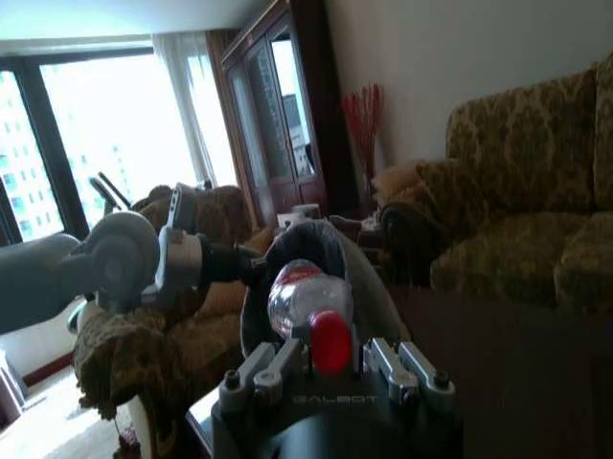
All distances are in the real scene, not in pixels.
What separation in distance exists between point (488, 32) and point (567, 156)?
2.648 feet

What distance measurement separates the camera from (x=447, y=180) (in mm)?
1659

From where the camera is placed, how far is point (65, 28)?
2.817 metres

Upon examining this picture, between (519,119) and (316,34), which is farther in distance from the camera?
(316,34)

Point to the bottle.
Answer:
(305,297)

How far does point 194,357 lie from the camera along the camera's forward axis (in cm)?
138.8

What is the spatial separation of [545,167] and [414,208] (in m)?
0.695

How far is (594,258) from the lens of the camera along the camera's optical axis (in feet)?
3.601

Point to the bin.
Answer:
[331,240]

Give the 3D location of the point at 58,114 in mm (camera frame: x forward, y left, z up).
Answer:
(3265, 2640, 945)

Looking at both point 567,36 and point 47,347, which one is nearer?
point 567,36

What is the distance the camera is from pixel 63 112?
3.293m

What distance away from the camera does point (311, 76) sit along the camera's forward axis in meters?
2.841

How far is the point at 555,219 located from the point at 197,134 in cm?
373.7

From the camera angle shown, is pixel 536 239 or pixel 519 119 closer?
pixel 536 239

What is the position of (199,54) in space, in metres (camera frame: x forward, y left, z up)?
(4.023, 1.417, 1.747)

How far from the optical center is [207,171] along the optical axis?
407.6cm

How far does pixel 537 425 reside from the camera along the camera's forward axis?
583 mm

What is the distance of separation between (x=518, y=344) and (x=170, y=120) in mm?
4081
